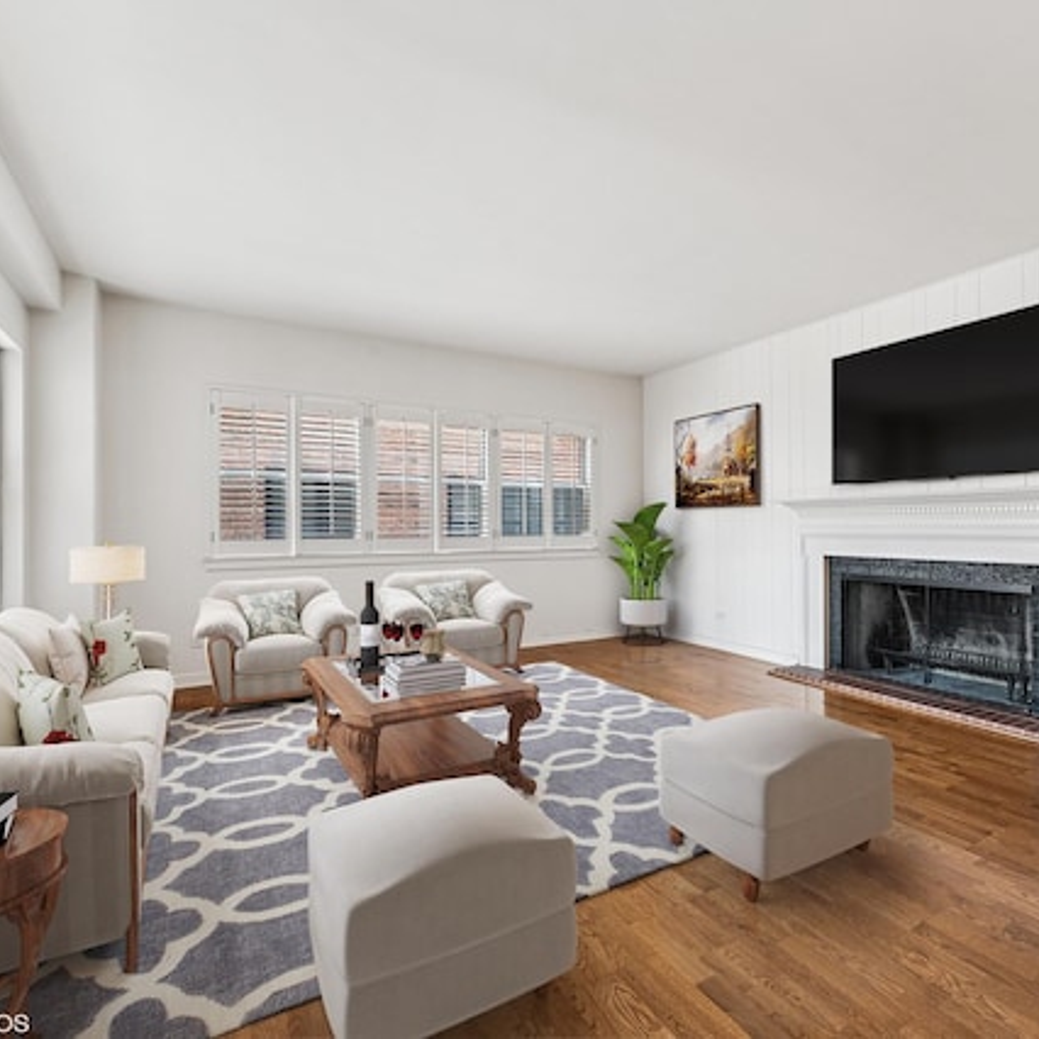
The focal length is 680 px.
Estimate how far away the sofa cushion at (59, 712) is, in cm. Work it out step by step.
Edges: (16, 708), (84, 708)
Actual size ≈ 22.4 cm
Size in pixels = 84 - 16 = 68 px
Distance = focal length * actual size / size in pixels = 680 * 22.4 / 68 = 224.0 cm
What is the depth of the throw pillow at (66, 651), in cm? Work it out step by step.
Edges: (63, 621), (81, 695)
Actual size ≈ 36.8 cm
Size in pixels = sqrt((81 - 63)^2 + (695 - 621)^2) = 76 px
Distance = focal length * actual size / size in pixels = 680 * 36.8 / 76 = 329.3 cm
